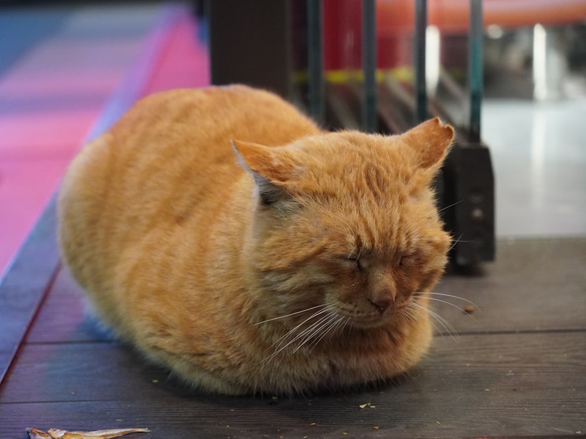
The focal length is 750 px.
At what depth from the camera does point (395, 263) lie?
143 cm

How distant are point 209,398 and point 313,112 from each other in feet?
4.66

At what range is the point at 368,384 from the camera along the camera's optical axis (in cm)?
169

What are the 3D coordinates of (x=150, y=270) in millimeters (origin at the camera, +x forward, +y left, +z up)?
(1757, 335, -120)

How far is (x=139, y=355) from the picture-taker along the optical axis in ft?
6.12

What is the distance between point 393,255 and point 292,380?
39 centimetres

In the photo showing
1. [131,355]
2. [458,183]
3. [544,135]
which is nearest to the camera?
[131,355]

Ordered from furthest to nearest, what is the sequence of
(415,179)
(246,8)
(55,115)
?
1. (55,115)
2. (246,8)
3. (415,179)

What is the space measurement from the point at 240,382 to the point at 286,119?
70cm

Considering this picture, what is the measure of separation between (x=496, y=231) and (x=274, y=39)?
3.51 feet

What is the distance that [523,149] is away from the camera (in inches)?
147

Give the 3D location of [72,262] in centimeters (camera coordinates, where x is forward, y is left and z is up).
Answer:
(203, 60, -12)

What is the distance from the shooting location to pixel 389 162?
4.87 feet

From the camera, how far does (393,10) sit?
116 inches

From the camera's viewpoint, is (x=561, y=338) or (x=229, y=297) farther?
(x=561, y=338)

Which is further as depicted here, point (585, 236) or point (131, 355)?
point (585, 236)

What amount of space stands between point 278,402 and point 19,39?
6.23 meters

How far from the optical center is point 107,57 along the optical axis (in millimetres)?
6368

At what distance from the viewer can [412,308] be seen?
5.15 feet

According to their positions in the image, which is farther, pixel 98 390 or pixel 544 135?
pixel 544 135

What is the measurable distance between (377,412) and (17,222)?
84.2 inches

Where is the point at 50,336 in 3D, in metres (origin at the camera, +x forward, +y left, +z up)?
(1.99, 0.65, -0.31)

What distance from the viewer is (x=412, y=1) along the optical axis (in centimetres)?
280
